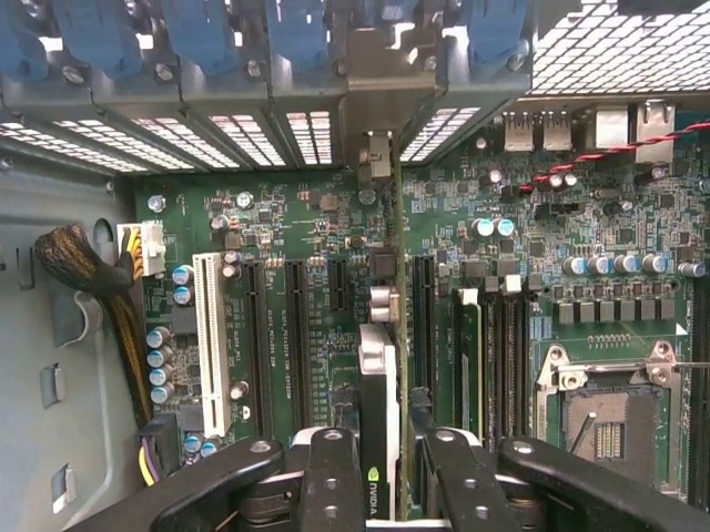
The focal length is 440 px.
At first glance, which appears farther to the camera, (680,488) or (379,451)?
(680,488)

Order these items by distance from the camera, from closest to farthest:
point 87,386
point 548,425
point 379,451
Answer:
point 379,451 < point 87,386 < point 548,425

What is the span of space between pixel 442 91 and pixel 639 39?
2.74 inches

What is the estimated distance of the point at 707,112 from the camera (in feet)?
0.66

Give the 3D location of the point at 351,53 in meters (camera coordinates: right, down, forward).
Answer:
(-0.001, -0.050, 0.099)

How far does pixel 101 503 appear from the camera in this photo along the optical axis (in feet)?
0.59

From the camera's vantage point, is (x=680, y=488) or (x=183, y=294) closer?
(x=183, y=294)

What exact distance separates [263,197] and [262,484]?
146 mm

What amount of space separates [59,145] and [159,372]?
0.372ft

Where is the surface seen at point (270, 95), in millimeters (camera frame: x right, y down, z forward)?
(-20, -41, 102)

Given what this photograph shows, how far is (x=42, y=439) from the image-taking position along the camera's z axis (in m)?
0.15

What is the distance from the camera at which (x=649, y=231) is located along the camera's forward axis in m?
0.22

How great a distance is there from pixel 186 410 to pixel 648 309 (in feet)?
0.77

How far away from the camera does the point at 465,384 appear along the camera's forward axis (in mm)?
212

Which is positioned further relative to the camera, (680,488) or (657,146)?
(680,488)

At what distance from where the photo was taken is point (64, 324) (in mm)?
161

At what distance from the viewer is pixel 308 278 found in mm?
213

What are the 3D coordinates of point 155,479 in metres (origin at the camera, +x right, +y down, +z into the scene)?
(-0.082, 0.087, 0.180)

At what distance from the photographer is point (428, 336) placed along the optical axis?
213 mm

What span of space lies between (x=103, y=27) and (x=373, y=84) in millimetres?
56

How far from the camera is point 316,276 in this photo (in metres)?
0.21

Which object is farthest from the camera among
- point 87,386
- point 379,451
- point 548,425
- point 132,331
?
point 548,425

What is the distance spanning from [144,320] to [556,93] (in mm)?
209
